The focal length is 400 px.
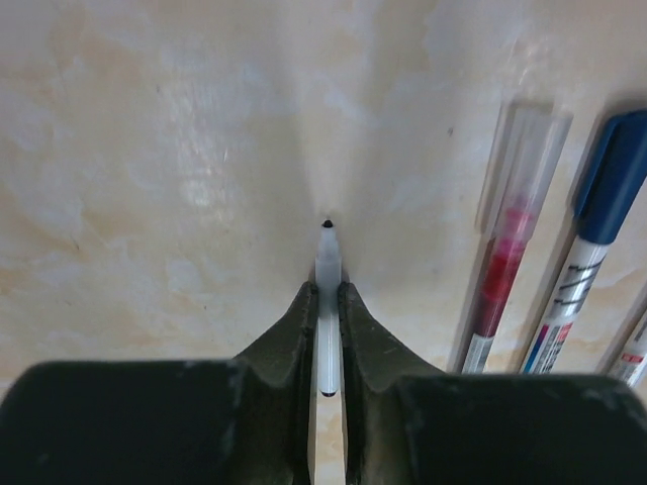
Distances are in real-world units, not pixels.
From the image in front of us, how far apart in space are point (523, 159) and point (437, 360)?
0.298 feet

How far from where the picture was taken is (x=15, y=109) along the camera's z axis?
0.397ft

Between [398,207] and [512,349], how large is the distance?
0.269ft

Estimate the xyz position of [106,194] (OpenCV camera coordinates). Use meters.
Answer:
(-0.076, -0.017, 0.135)

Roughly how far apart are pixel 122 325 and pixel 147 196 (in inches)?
2.60

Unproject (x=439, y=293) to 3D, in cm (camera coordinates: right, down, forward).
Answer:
(4.2, 1.9, 15.0)

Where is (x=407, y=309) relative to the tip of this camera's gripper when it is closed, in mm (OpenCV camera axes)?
(30, 7, 5)

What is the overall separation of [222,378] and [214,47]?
0.103 metres

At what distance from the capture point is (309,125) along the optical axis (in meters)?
0.119

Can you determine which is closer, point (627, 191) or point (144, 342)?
point (627, 191)

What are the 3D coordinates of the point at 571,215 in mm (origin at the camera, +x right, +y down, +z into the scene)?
(80, -9, 129)

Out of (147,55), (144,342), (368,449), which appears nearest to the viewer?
(368,449)

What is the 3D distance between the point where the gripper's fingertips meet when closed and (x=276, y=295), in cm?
2.2

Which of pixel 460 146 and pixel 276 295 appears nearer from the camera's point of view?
pixel 460 146

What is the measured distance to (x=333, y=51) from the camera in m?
0.108

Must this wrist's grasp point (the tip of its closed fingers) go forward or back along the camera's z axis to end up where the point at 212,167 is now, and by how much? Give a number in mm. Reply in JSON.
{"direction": "back", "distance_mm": 22}

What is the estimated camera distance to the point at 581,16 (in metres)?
0.101

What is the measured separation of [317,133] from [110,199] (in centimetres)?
7.6

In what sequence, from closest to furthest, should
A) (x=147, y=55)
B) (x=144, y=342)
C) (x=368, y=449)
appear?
(x=368, y=449), (x=147, y=55), (x=144, y=342)

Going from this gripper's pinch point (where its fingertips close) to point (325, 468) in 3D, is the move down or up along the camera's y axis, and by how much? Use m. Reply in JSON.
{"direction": "down", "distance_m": 0.105}

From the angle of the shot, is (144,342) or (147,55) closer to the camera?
(147,55)

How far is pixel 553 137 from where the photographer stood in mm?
117

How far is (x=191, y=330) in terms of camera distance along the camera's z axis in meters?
0.167

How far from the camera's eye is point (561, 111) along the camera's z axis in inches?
4.45

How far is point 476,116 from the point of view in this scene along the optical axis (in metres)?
0.115

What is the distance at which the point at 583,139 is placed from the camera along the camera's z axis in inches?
4.60

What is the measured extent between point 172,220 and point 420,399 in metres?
0.125
